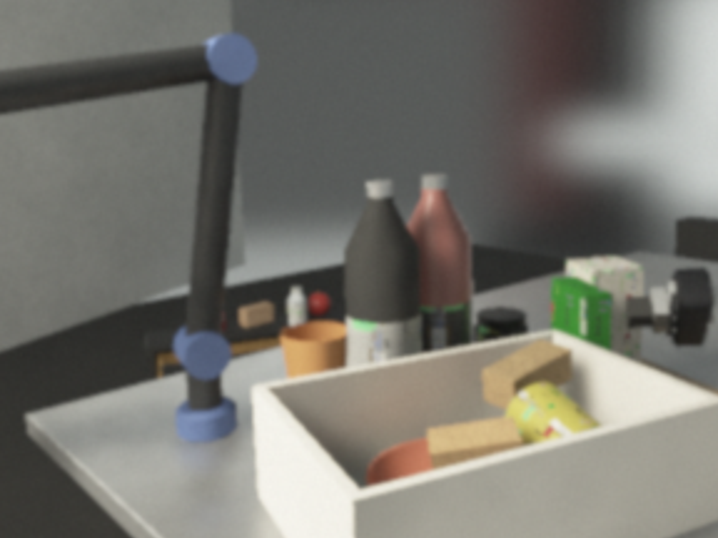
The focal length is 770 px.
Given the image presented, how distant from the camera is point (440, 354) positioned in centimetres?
87.2

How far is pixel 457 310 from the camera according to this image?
94.3 centimetres

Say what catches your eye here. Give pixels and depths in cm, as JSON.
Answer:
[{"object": "box", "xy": [472, 442], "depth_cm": 73.0}]

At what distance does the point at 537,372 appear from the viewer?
2.719 ft

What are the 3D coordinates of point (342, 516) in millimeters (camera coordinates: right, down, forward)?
(-11, 185, 590)

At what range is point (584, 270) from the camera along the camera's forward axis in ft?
3.24

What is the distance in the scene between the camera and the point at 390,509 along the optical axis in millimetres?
582

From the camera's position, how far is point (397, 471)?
82.3cm

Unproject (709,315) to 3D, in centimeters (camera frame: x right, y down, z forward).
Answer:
(36.7, 4.9, 79.4)

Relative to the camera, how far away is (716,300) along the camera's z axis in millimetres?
808

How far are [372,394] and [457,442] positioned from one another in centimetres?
13.9

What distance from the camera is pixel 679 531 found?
0.71m

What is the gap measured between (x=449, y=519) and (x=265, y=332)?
73.80 inches
